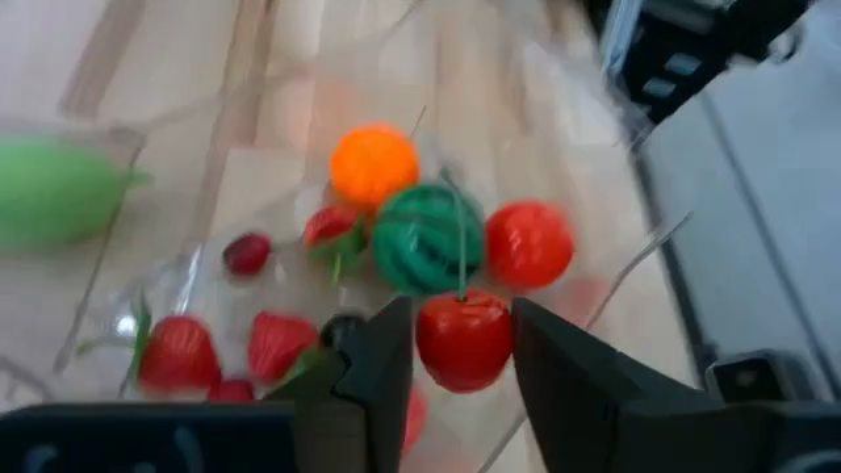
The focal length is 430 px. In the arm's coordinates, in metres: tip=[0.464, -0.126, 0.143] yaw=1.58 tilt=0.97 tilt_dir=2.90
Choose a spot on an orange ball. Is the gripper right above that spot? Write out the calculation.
Orange ball: pixel (375, 163)
Where the gripper would land: (463, 315)
Offset right in the image ≈ -0.011 m
Offset up in the image ≈ 0.118 m
Image right, in the arm's axes = (cos(yaw), sin(yaw)) = (cos(1.58), sin(1.58)) = (-0.009, 1.000)
Image up, in the arm's axes = (-sin(yaw), cos(yaw)) = (-1.000, -0.009)
Move = offset right * image right + offset up * image up = -0.011 * (-0.009, 1.000) + 0.118 * (-1.000, -0.009) = (-0.118, -0.012) m
New position = tip + move = (0.464, -0.126) + (-0.118, -0.012) = (0.346, -0.138) m
Distance to move = sqrt((-0.118)^2 + (-0.012)^2) = 0.119 m
Lined up (within 0.02 m)? 0.119 >= 0.02, so no
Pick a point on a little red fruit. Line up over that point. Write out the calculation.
Little red fruit: pixel (463, 343)
Where the gripper would land: (463, 315)
Offset right in the image ≈ -0.003 m
Offset up in the image ≈ -0.010 m
Image right, in the arm's axes = (cos(yaw), sin(yaw)) = (cos(1.58), sin(1.58)) = (-0.009, 1.000)
Image up, in the arm's axes = (-sin(yaw), cos(yaw)) = (-1.000, -0.009)
Move = offset right * image right + offset up * image up = -0.003 * (-0.009, 1.000) + (-0.010) * (-1.000, -0.009) = (0.010, -0.003) m
New position = tip + move = (0.464, -0.126) + (0.010, -0.003) = (0.474, -0.129) m
Distance to move = sqrt(0.010^2 + (-0.003)^2) = 0.010 m
Lined up already (within 0.02 m)? 0.010 < 0.02, so yes
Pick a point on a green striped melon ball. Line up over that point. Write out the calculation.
Green striped melon ball: pixel (423, 237)
Where the gripper would land: (463, 315)
Offset right in the image ≈ 0.012 m, after correcting for the viewing angle (in raw pixels, the point is left of the landing spot)
Offset up in the image ≈ 0.066 m
Image right, in the arm's axes = (cos(yaw), sin(yaw)) = (cos(1.58), sin(1.58)) = (-0.009, 1.000)
Image up, in the arm's axes = (-sin(yaw), cos(yaw)) = (-1.000, -0.009)
Move = offset right * image right + offset up * image up = 0.012 * (-0.009, 1.000) + 0.066 * (-1.000, -0.009) = (-0.066, 0.011) m
New position = tip + move = (0.464, -0.126) + (-0.066, 0.011) = (0.398, -0.115) m
Distance to move = sqrt((-0.066)^2 + 0.011^2) = 0.067 m
Lined up already (within 0.02 m)? 0.067 >= 0.02, so no
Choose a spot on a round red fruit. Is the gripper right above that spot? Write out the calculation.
Round red fruit: pixel (528, 243)
Where the gripper would land: (463, 315)
Offset right in the image ≈ 0.078 m
Offset up in the image ≈ 0.083 m
Image right, in the arm's axes = (cos(yaw), sin(yaw)) = (cos(1.58), sin(1.58)) = (-0.009, 1.000)
Image up, in the arm's axes = (-sin(yaw), cos(yaw)) = (-1.000, -0.009)
Move = offset right * image right + offset up * image up = 0.078 * (-0.009, 1.000) + 0.083 * (-1.000, -0.009) = (-0.084, 0.077) m
New position = tip + move = (0.464, -0.126) + (-0.084, 0.077) = (0.380, -0.049) m
Distance to move = sqrt((-0.084)^2 + 0.077^2) = 0.114 m
Lined up (within 0.02 m)? 0.114 >= 0.02, so no
